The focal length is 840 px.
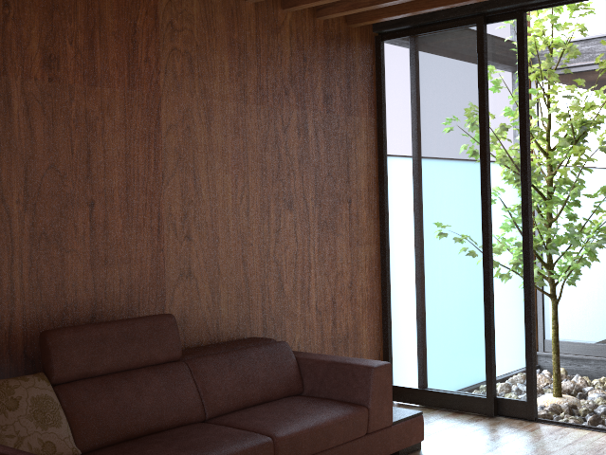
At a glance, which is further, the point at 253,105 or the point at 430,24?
the point at 430,24

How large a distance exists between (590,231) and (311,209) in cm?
213

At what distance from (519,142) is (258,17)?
1.58 m

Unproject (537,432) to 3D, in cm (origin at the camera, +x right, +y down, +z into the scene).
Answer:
(123, 108, 437)

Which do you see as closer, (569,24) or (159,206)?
(159,206)

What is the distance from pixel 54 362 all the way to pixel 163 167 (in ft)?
3.58

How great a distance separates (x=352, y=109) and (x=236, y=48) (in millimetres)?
965

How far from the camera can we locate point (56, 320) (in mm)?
3554

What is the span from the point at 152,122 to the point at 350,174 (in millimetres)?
1464

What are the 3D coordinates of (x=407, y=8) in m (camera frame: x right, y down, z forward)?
(0.59, -1.24, 4.69)

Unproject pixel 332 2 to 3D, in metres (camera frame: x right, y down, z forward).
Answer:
(0.17, -1.27, 4.69)

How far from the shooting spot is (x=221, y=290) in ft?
13.9

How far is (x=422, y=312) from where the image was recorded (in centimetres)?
503

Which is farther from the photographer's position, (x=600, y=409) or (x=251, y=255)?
(x=600, y=409)

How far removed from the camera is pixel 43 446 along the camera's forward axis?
3039 millimetres

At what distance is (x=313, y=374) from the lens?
4.09 m

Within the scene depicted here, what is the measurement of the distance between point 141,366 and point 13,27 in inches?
58.0

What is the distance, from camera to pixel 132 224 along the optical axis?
383cm

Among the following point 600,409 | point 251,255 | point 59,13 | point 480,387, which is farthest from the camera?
point 600,409

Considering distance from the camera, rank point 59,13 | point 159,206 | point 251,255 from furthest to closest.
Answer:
point 251,255, point 159,206, point 59,13

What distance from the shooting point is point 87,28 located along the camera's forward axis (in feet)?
12.0

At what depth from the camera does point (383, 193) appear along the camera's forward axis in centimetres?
517

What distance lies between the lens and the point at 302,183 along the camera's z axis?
468 cm
